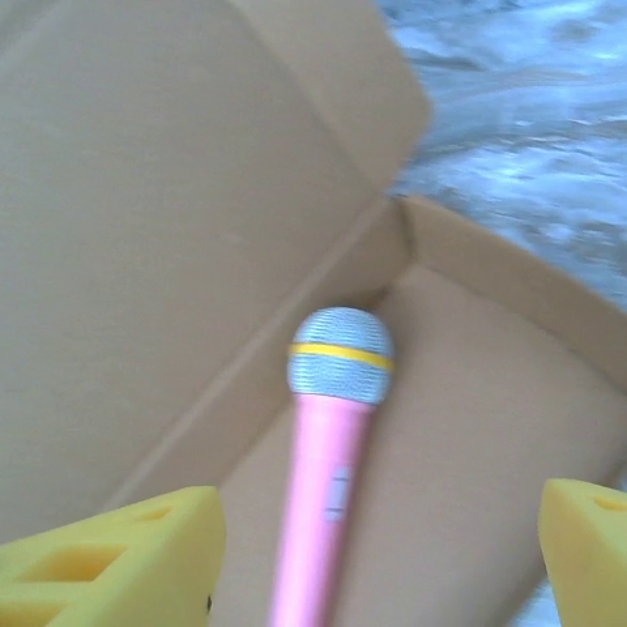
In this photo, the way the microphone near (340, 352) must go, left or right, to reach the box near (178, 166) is left.
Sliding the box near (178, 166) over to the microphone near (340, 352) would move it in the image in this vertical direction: down.
